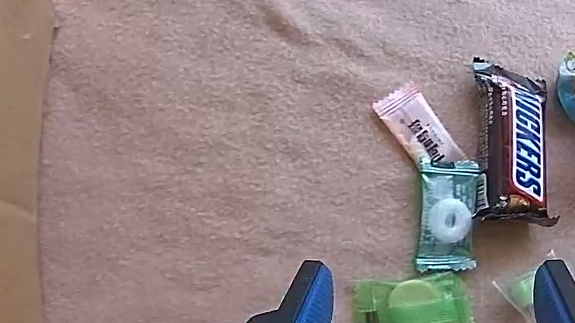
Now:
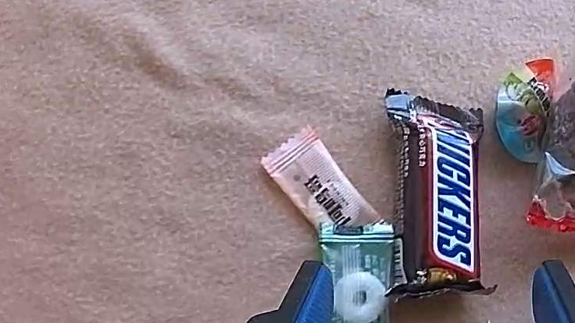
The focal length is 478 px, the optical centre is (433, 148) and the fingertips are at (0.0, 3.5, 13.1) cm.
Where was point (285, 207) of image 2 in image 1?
[391, 144]
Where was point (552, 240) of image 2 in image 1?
out of view
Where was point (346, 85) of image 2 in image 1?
[439, 53]
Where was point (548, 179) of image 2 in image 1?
out of view
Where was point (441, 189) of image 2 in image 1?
[519, 134]
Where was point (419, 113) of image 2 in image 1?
[498, 78]
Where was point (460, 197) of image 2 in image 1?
[533, 141]
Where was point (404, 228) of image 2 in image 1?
[488, 165]
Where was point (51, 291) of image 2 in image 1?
[173, 206]
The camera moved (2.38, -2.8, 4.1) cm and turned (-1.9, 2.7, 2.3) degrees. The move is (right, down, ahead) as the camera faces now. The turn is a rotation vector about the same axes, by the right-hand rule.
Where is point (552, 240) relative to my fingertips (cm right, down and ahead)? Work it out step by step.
Match in image 1: out of view, so can't triangulate
Depth by eye ≈ 19.3 cm
Right of the camera ≈ 5.0 cm
Down from the camera ≈ 3.8 cm
From the fingertips = (right, down, depth) - fingertips = (5.0, 3.8, 19.3) - (0.0, 3.5, 13.1) = (5.0, 0.3, 6.2) cm
Between the fingers? no
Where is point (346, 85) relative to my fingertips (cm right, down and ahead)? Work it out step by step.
Match in image 1: (439, 53)
Lens distortion: small
With the camera's turn undone = (439, 53) rotated by (1.9, -2.7, -2.3) degrees = (412, 37)
Parallax in x = 412 - 346 = 66 px
Pixels from centre = 412 - 433 = -21 px
Depth = (focal length · move right - pixels from centre · move ahead) / parallax = (478 · 2.38 - (-21) · 4.1) / 66 = (1137.64 - (-86.1)) / 66 = 1223.74 / 66 = 18.5 cm
Right of the camera = (x - centre x) · depth / focal length = (346 - 433) · 18.5 / 478 = -3.4 cm
Down from the camera = (y - centre y) · depth / focal length = (85 - 148) · 18.5 / 478 = -2.4 cm
From the fingertips = (right, down, depth) - fingertips = (-3.4, -2.4, 18.5) - (0.0, 3.5, 13.1) = (-3.4, -5.9, 5.4) cm
Between the fingers? no
